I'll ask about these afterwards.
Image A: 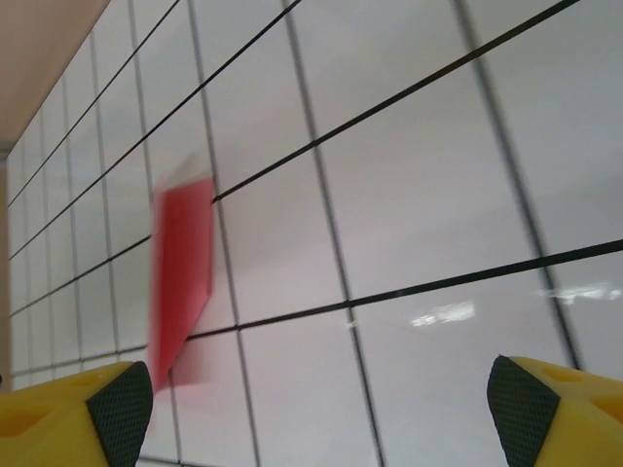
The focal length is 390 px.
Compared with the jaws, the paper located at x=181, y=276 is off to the left.
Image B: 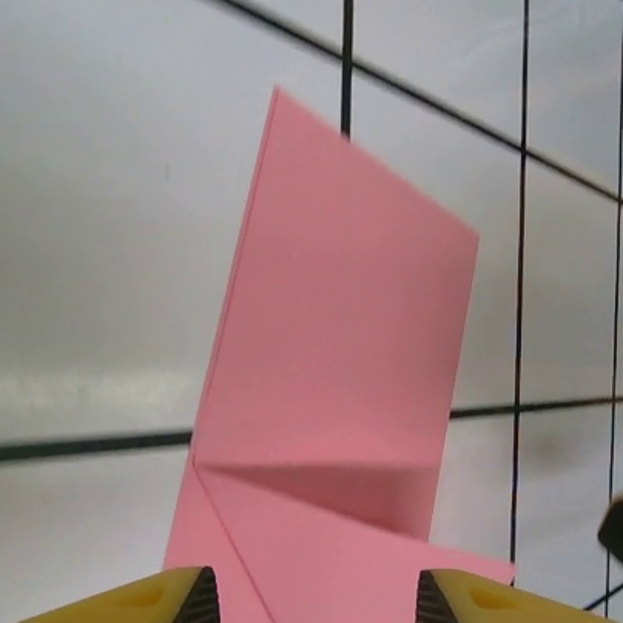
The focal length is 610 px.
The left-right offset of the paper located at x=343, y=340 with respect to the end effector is 0.008 m right.
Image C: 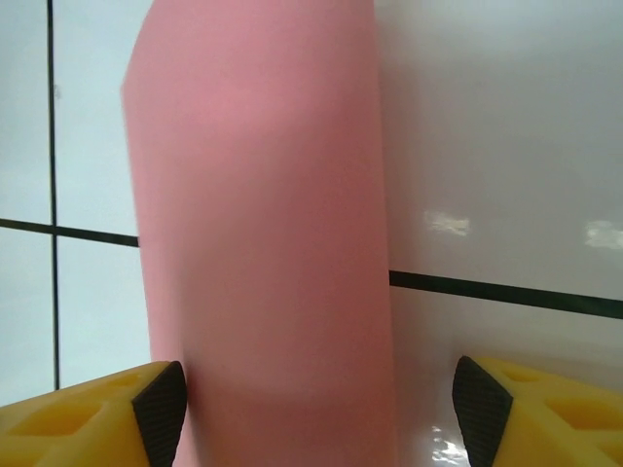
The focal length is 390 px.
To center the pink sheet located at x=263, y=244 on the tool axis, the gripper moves 0.012 m left and 0.034 m up.
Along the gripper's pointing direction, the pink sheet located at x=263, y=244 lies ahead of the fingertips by 0.006 m.
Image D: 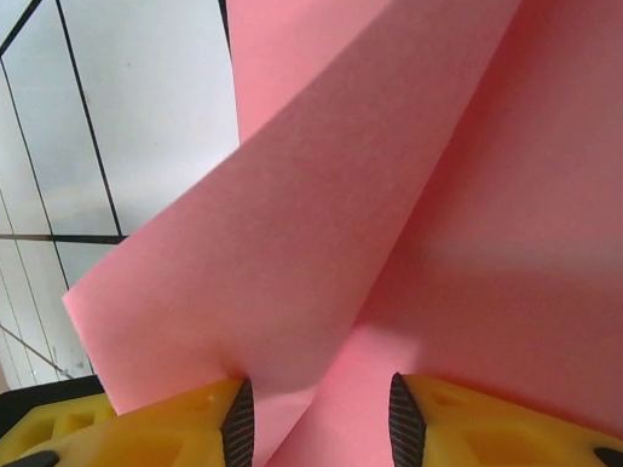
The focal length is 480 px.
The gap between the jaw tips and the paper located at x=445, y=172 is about 0.050 m.
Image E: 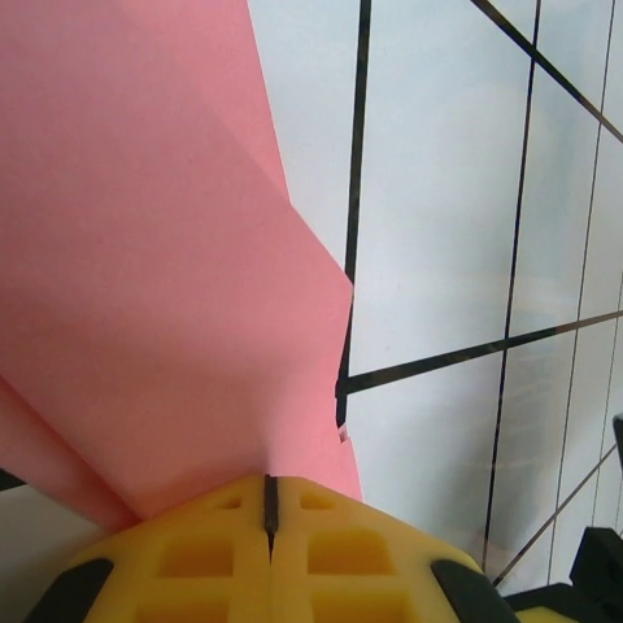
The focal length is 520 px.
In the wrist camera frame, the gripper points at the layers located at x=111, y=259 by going up.
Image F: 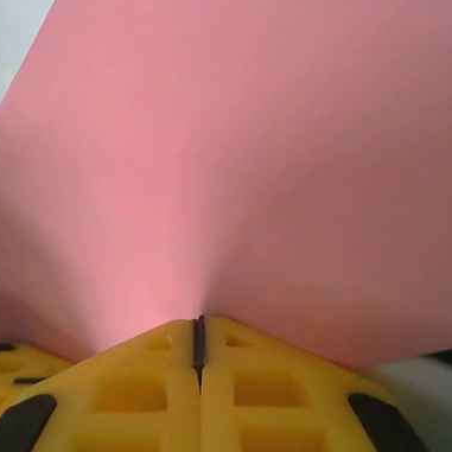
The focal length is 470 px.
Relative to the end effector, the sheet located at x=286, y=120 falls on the right.
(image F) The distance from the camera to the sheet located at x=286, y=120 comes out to 0.073 m.
